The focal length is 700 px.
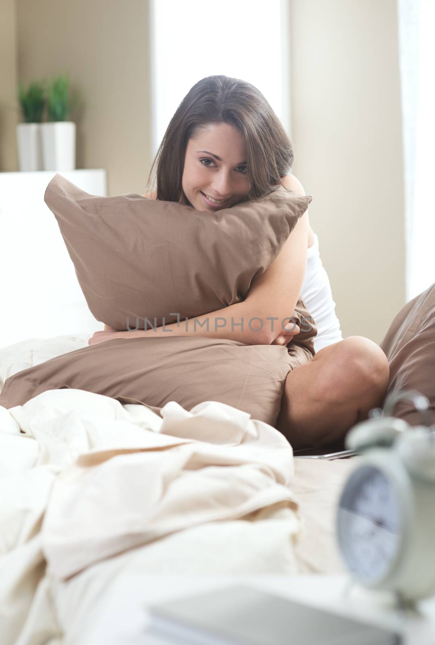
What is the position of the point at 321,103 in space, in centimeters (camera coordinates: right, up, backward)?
(45, 96, -306)

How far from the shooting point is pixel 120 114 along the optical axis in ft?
11.9

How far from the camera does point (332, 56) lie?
9.84ft

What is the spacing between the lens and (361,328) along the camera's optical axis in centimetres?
299

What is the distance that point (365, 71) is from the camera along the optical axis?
2887mm

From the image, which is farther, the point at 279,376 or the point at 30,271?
the point at 30,271

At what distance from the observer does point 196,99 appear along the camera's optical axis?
1.66 m

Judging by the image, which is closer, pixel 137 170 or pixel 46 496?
pixel 46 496

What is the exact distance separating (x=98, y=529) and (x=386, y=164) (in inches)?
97.3

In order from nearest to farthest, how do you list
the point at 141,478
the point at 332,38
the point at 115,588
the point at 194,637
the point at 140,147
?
the point at 194,637 < the point at 115,588 < the point at 141,478 < the point at 332,38 < the point at 140,147

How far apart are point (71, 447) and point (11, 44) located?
143 inches

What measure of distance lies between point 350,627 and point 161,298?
3.49 feet

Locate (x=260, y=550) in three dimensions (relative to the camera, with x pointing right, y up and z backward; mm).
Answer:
(41, -219, -670)

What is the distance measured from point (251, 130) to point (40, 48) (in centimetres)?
279

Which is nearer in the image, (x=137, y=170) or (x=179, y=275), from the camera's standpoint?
(x=179, y=275)

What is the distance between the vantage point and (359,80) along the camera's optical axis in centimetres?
292

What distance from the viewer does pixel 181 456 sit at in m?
0.81

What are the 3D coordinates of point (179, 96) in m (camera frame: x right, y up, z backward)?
(-0.19, 1.13, -3.50)

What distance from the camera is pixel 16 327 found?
326cm

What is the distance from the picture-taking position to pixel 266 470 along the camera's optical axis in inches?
33.6

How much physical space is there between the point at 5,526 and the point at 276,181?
1.10 m

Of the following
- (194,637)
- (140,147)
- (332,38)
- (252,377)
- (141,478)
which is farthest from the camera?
(140,147)

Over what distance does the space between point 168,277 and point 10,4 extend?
323cm
